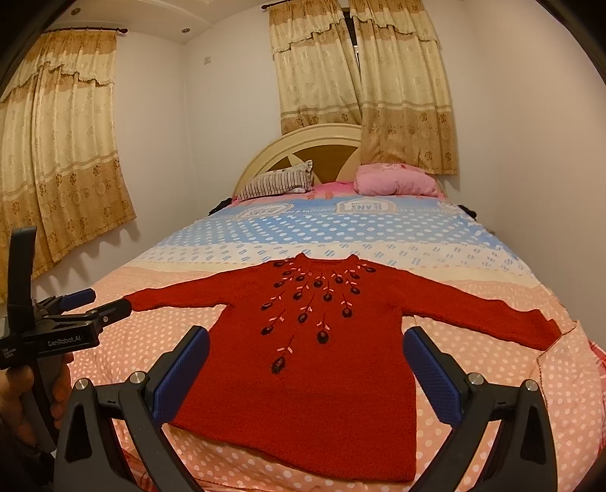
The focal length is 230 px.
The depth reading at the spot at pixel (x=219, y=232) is 106.0 cm.
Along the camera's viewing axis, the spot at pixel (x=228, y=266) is 68.5 cm out.
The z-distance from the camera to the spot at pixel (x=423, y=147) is 156.7 cm.
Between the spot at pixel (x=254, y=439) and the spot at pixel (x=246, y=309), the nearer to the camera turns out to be the spot at pixel (x=254, y=439).
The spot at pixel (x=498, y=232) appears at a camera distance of 163.8 cm.
